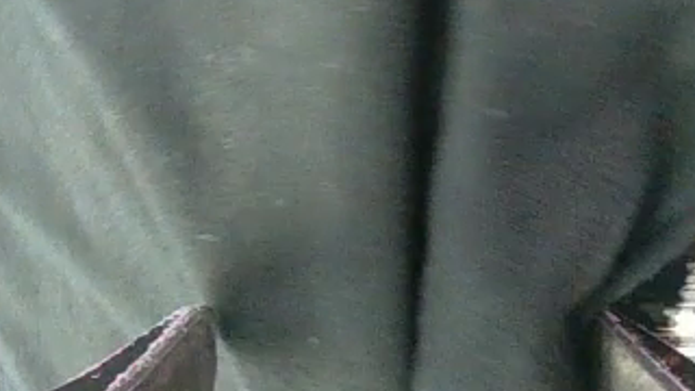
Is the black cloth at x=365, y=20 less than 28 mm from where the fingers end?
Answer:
No
